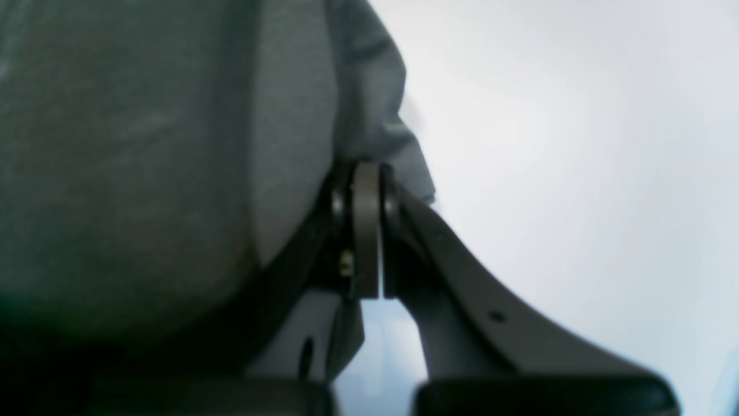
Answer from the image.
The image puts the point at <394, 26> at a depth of twelve centimetres.
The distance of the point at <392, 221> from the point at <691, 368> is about twenty-six centimetres.
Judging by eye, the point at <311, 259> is seven centimetres from the camera.
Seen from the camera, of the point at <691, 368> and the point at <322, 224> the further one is the point at <691, 368>.
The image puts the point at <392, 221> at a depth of nine centimetres.
